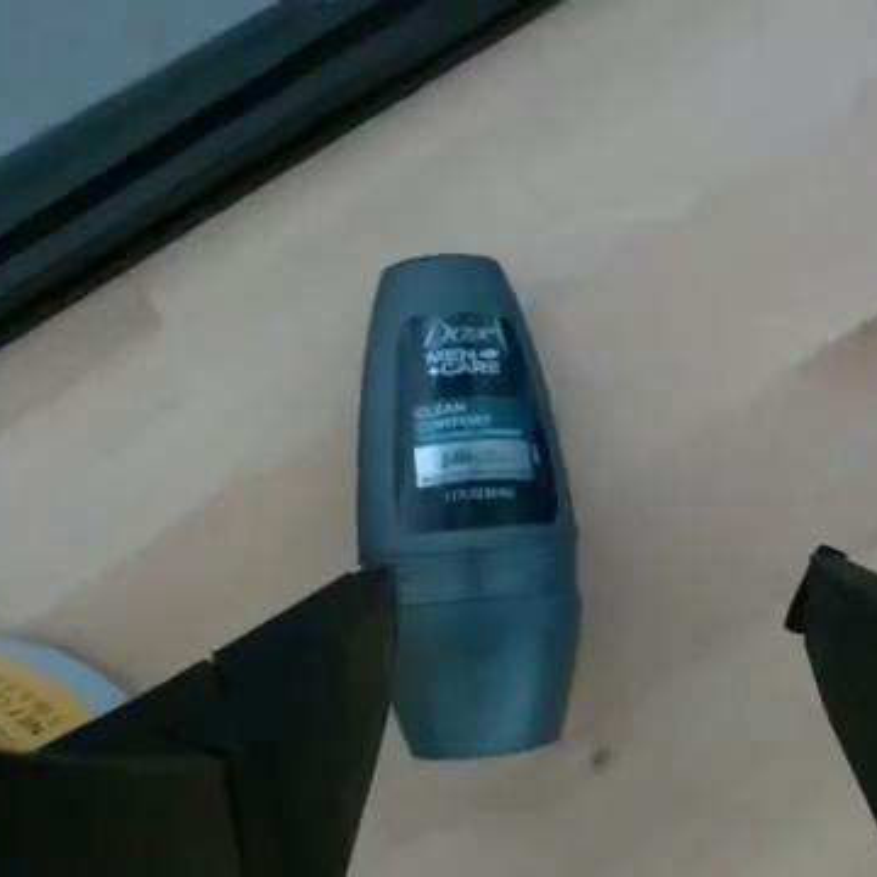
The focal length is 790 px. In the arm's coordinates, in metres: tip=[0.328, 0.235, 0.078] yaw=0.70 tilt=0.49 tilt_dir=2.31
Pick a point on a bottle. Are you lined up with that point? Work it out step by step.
Bottle: pixel (464, 512)
Where the gripper would land: (580, 576)
Error right in the image ≈ -0.022 m
Error up in the image ≈ 0.012 m
Image right, in the arm's axes = (cos(yaw), sin(yaw)) = (cos(0.70), sin(0.70)) = (0.765, 0.644)
Image up, in the arm's axes = (-sin(yaw), cos(yaw)) = (-0.644, 0.765)
Move = error right × image right + error up × image up = -0.022 × (0.765, 0.644) + 0.012 × (-0.644, 0.765) = (-0.025, -0.005) m
Goal = tip + move = (0.328, 0.235) + (-0.025, -0.005) = (0.303, 0.230) m
Distance to move = √((-0.025)² + (-0.005)²) = 0.025 m
Lined up (within 0.02 m)? 0.025 ≥ 0.02, so no
